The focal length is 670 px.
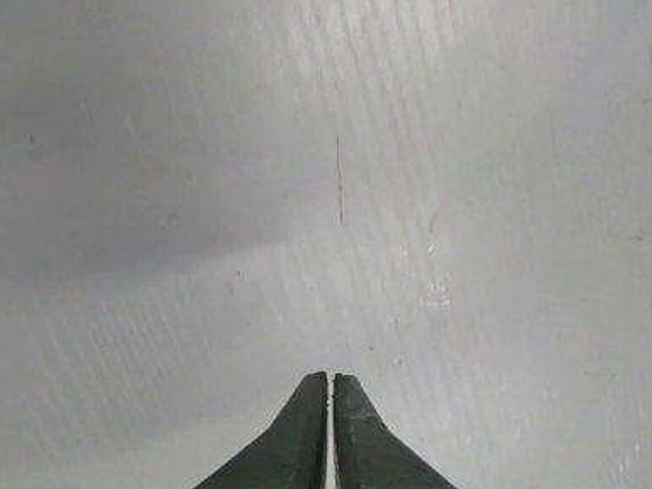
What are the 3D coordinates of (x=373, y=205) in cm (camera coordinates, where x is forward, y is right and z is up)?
(18.4, 1.3, 1.0)

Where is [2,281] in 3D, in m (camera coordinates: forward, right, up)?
(0.171, -0.083, -0.010)

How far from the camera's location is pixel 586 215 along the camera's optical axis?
19.8 centimetres

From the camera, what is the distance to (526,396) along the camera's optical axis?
0.218 meters

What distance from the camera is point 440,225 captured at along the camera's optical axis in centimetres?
19.0

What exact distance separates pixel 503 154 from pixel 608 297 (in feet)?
0.208

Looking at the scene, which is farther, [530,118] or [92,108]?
[530,118]

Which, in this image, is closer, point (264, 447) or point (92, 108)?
point (264, 447)

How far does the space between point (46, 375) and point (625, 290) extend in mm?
176

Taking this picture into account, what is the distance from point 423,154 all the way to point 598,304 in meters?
0.080

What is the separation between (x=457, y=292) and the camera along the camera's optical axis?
0.198m

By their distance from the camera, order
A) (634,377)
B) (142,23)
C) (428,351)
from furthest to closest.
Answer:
(634,377) > (428,351) > (142,23)

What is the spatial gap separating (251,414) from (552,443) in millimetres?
108

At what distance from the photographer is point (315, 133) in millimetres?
174

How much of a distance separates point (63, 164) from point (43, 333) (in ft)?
0.153

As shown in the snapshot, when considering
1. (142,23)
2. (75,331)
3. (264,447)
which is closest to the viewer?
(264,447)

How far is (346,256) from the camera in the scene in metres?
0.187

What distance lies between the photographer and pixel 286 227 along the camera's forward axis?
18.1cm

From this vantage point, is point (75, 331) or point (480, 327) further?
point (480, 327)

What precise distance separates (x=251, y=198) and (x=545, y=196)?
0.276 ft

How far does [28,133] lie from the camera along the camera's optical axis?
0.161 meters

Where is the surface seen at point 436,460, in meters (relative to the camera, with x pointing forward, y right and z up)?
(0.220, 0.038, -0.073)

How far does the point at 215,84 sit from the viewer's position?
0.541 ft
